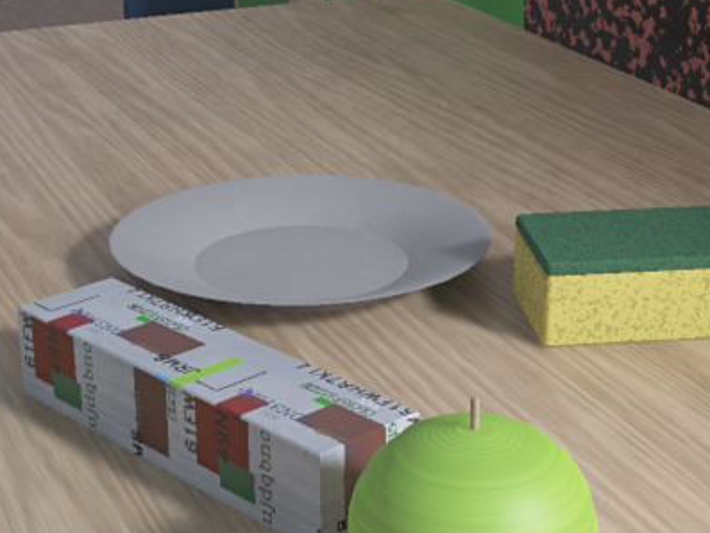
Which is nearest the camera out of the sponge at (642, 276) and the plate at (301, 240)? the sponge
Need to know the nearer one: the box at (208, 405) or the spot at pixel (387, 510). the spot at pixel (387, 510)
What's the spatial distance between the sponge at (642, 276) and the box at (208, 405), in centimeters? 21.4 cm
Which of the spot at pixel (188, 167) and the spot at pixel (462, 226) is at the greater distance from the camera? the spot at pixel (188, 167)
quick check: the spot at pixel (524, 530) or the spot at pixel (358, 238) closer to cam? the spot at pixel (524, 530)
